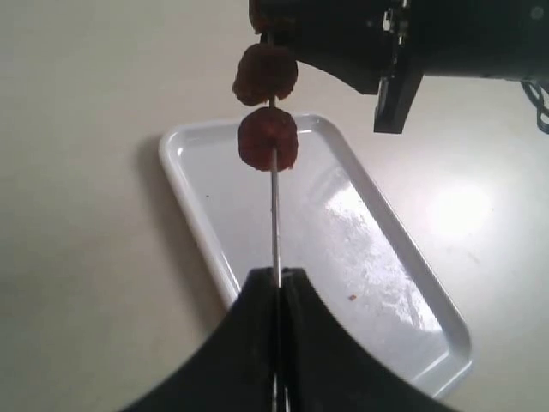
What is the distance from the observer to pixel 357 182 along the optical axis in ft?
1.29

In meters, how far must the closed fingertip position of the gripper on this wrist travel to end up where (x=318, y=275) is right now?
0.20

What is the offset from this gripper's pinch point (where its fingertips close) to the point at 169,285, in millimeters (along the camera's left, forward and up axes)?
(66, 145, -30)

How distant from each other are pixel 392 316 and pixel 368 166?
0.505 feet

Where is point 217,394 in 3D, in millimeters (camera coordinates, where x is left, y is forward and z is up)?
(8, 62, -30)

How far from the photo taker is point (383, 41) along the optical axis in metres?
0.19

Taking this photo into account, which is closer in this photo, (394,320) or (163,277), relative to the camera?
(163,277)

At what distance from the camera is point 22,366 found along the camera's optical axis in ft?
0.69

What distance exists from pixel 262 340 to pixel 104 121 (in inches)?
10.59

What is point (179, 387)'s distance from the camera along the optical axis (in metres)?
0.06

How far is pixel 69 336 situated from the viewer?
22.5cm

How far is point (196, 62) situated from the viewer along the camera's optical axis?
39.0 cm

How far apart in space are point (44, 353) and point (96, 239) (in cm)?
6.8

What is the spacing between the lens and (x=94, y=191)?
0.903 ft

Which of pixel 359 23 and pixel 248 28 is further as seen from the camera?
pixel 248 28

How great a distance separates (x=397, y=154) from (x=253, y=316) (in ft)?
1.31

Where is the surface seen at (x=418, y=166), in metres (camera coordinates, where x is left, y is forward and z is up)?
(-0.159, 0.463, 0.022)

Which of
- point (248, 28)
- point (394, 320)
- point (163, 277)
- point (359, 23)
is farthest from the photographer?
point (248, 28)

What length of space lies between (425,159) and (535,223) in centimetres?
16.6

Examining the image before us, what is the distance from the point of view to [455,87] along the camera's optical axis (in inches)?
24.43

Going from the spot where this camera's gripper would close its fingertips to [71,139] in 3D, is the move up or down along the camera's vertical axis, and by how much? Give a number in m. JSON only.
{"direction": "up", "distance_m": 0.064}

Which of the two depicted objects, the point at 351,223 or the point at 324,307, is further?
the point at 351,223

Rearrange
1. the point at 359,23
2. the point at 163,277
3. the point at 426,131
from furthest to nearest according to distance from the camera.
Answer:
the point at 426,131 → the point at 163,277 → the point at 359,23

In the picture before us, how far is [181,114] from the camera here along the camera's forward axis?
0.35 meters

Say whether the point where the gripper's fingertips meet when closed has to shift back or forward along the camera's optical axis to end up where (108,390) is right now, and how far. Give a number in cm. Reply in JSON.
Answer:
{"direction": "forward", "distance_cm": 10.0}

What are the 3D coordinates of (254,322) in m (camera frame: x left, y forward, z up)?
(0.004, 0.086, -0.028)

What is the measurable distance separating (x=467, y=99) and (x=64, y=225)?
1.843 ft
